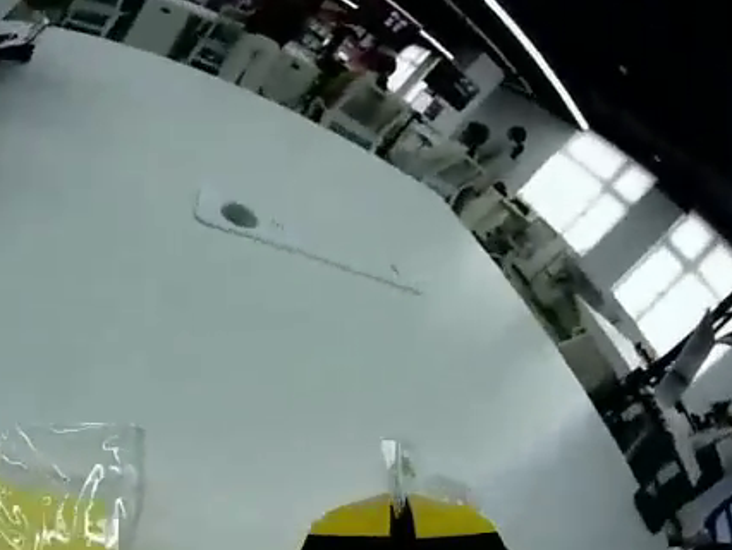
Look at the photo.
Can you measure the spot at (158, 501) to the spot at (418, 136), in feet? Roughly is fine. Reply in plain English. Just about 11ft.
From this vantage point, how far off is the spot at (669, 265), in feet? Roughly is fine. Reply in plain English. That's 12ft.
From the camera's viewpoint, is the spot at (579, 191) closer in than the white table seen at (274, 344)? no
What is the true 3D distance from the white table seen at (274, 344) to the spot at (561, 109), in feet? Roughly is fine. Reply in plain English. Roughly 22ft in a straight line.
